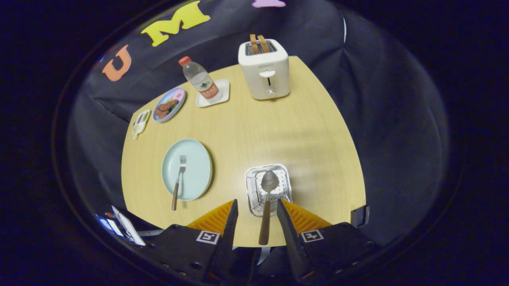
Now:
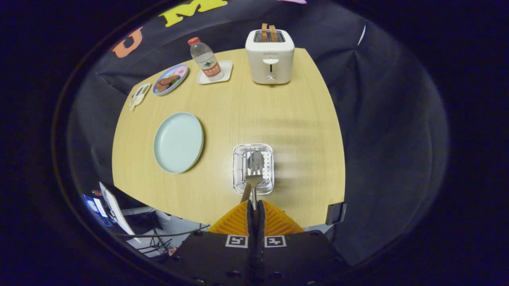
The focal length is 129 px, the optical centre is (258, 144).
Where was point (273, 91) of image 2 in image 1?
[275, 105]
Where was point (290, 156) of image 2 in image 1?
[304, 169]
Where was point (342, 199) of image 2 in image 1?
[364, 203]
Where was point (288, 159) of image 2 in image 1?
[302, 173]
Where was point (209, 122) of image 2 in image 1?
[215, 146]
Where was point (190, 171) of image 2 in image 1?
[203, 197]
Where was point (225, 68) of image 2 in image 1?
[222, 87]
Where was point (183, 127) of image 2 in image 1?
[190, 154]
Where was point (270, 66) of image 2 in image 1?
[268, 79]
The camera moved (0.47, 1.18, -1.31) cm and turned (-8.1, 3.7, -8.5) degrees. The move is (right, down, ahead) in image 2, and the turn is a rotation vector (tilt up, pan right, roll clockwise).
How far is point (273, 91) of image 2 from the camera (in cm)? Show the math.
In image 1: (275, 105)
Lens distortion: too large to triangulate
Depth by eye ≈ 37.1 cm
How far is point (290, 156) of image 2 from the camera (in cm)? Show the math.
In image 1: (304, 169)
Lens distortion: too large to triangulate
Depth by eye ≈ 32.7 cm
